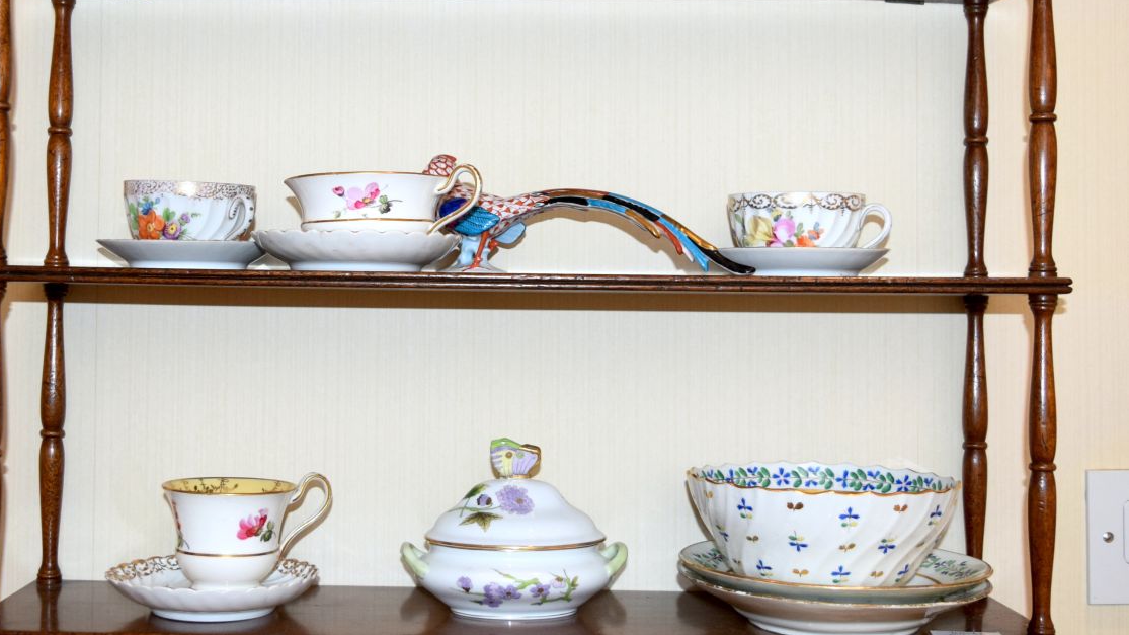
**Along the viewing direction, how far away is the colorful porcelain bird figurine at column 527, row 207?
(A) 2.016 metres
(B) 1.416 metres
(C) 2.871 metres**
B

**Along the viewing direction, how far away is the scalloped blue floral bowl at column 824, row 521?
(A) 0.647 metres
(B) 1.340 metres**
B

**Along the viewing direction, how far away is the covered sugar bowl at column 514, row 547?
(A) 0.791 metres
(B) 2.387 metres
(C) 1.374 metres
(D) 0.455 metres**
C

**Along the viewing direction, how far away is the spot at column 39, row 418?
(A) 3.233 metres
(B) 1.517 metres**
B

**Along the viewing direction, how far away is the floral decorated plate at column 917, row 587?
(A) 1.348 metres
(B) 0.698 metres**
A

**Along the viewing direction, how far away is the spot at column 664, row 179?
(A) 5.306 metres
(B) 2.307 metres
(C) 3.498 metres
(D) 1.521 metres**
D

